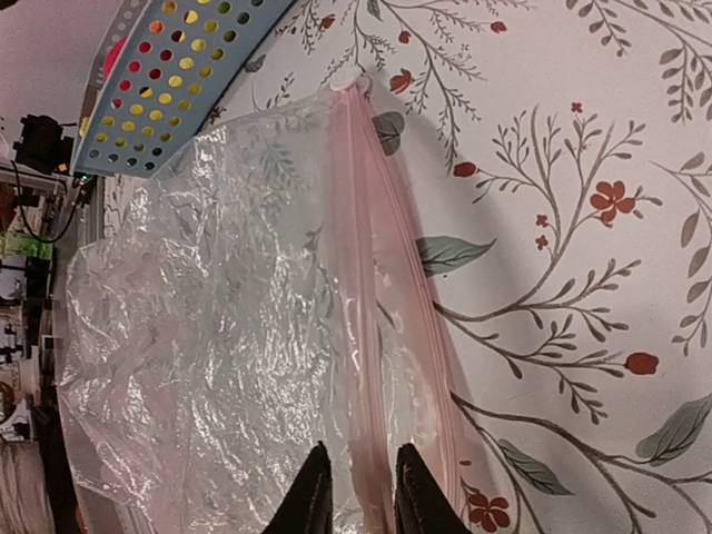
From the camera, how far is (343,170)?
0.512 ft

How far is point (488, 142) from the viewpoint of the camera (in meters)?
0.12

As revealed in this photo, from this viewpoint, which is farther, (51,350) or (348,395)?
(51,350)

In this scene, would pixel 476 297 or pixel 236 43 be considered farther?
pixel 236 43

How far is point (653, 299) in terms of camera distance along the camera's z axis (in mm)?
83

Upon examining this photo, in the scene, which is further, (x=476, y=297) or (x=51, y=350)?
(x=51, y=350)

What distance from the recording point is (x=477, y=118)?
0.405 ft

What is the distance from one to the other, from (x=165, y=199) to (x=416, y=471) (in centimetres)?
23.8

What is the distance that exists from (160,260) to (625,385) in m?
0.26

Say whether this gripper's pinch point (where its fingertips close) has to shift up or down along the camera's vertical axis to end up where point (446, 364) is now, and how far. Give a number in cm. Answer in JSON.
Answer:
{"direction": "up", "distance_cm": 1.9}

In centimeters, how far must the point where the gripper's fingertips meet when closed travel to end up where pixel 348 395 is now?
4.9

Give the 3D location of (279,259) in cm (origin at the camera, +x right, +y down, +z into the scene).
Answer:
(-3.6, -0.2, 17.3)

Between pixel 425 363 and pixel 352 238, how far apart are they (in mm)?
55

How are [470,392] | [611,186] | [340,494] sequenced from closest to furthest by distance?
[340,494] < [611,186] < [470,392]

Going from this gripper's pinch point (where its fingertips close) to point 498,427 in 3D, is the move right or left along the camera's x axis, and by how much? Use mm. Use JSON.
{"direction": "right", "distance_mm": 43}

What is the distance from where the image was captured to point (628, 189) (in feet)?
0.30

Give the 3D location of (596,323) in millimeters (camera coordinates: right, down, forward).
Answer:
(69, 17, 93)

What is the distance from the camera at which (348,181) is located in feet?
0.50

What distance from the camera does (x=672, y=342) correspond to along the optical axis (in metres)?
0.08

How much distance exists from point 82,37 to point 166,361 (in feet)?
2.40

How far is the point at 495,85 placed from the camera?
0.393 ft

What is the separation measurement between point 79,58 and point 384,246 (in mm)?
821

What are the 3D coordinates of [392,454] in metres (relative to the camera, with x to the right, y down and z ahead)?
(0.013, 0.069, 0.126)

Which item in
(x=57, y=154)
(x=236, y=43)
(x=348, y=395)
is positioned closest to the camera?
(x=348, y=395)

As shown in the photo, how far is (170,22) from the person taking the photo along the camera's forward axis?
0.17 meters

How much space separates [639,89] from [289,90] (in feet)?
0.56

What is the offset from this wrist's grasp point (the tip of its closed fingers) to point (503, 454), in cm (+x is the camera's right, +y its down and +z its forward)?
(4.5, 0.8, 1.1)
